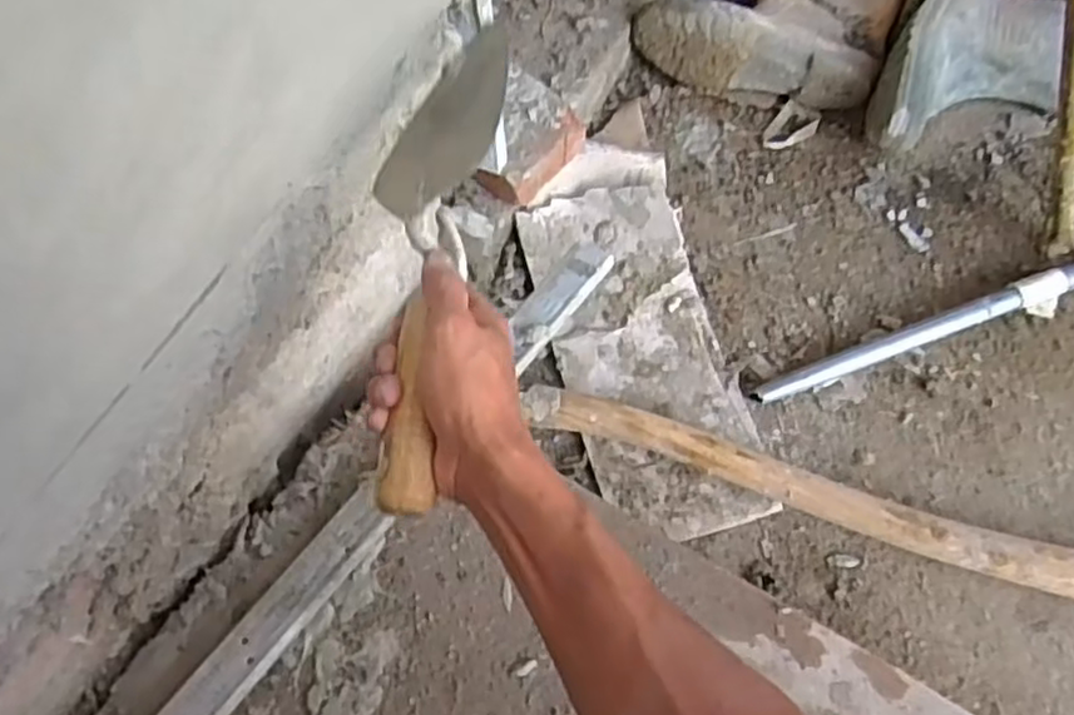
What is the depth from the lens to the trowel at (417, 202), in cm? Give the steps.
Edge pixels: (478, 33), (393, 515)
Actual span parallel to the image plane ~ 29.3 cm
Span in the image = sqrt((478 - 393)**2 + (515 - 33)**2) = 489 px
Focal length ~ 840 px
Distance from the camera = focal length * actual span / span in the image = 840 * 29.3 / 489 = 50.3 cm
